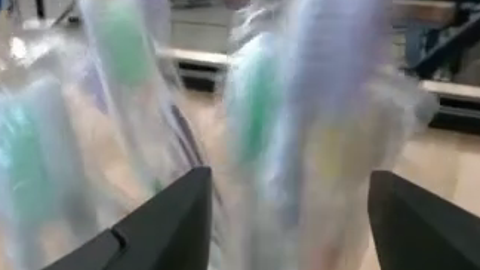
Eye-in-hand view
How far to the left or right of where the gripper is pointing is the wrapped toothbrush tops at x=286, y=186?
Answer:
0.2 cm left
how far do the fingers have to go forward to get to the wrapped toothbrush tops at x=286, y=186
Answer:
1.0 cm
